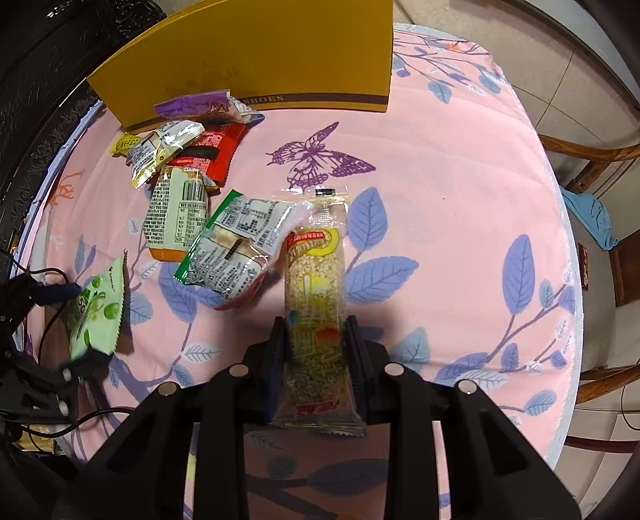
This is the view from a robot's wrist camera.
the yellow shoe box near 256,55 compared to the rice bar wrapper near 315,303, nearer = the rice bar wrapper
the spot at 436,314 vs the pink tablecloth near 459,168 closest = the spot at 436,314
distance from camera to the spot at 369,241 = 6 inches
distance from camera to the spot at 186,348 = 5 inches
distance from the pink tablecloth near 459,168 to the rice bar wrapper near 315,303 = 6 inches
